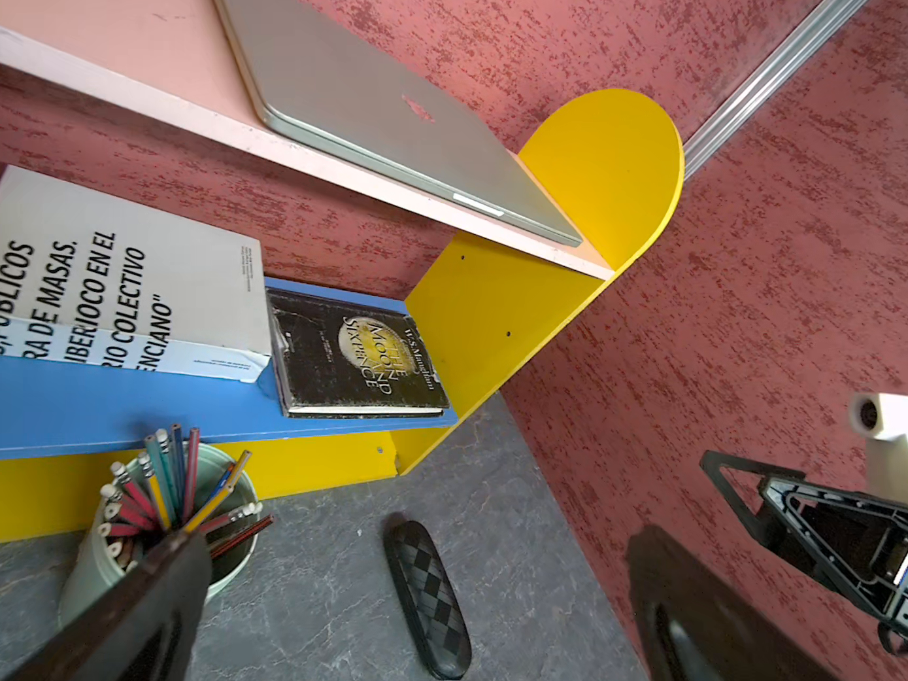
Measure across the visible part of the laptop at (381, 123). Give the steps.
Actual size ≈ 30.0 cm
Edge pixels: (223, 25), (576, 245)
Size in the image = √((576 - 223)² + (245 - 25)²) = 416 px
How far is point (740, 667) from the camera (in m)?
0.06
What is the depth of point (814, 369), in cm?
65.0
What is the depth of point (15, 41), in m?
0.15
